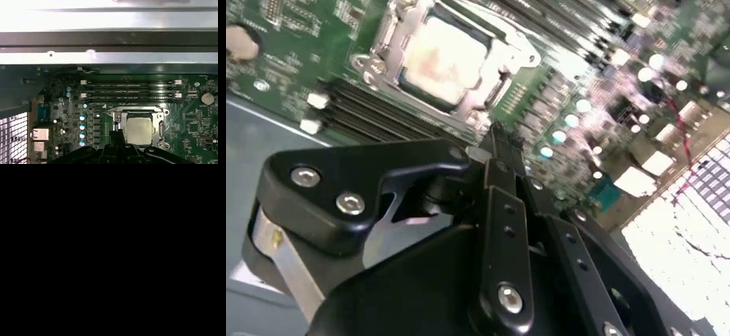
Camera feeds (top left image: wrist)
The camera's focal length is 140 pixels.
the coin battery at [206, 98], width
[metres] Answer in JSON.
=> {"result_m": 0.020}
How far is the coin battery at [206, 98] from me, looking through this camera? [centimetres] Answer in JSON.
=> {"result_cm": 21.8}
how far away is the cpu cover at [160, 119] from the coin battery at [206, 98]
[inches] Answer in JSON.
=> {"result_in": 3.3}
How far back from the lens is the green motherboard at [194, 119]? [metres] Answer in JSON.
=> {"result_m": 0.223}
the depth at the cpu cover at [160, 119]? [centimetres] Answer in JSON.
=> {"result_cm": 21.7}
